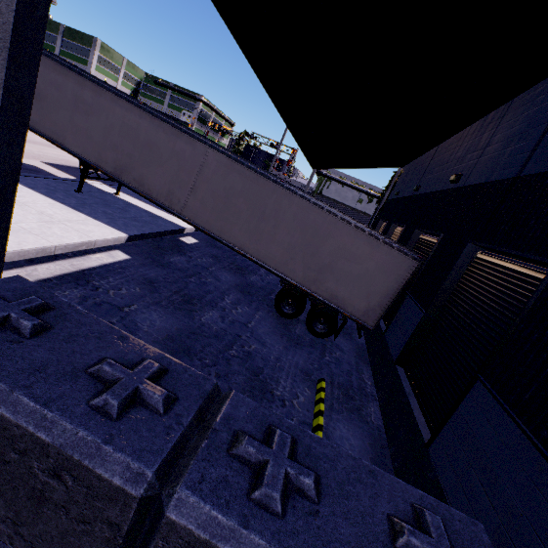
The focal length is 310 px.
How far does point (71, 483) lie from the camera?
4.98 ft

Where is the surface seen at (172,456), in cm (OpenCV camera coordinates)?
(-55, 98, 166)

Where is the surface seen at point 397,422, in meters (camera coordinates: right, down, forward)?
(2.60, 3.14, 6.79)

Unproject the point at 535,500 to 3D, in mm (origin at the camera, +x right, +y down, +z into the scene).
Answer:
(2661, 2307, 3336)

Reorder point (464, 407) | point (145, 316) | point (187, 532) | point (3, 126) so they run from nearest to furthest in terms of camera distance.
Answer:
1. point (187, 532)
2. point (3, 126)
3. point (464, 407)
4. point (145, 316)

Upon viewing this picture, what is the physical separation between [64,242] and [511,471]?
9.06 meters

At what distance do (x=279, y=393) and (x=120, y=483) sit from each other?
231 inches

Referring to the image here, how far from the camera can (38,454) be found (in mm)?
1526

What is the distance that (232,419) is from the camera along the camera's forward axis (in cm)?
204

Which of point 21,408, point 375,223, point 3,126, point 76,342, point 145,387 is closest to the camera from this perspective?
point 21,408

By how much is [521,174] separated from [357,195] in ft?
216

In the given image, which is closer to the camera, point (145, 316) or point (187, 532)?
point (187, 532)

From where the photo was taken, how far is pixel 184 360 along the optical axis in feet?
21.0

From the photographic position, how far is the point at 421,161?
17420mm

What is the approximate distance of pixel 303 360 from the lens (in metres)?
8.90

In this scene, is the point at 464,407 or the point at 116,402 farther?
the point at 464,407

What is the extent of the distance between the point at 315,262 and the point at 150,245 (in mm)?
5863

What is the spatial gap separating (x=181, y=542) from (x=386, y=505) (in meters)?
1.23

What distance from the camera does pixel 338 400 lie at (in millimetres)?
7928

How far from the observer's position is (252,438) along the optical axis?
197 cm

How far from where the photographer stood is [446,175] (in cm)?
1163

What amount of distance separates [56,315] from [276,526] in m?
1.99
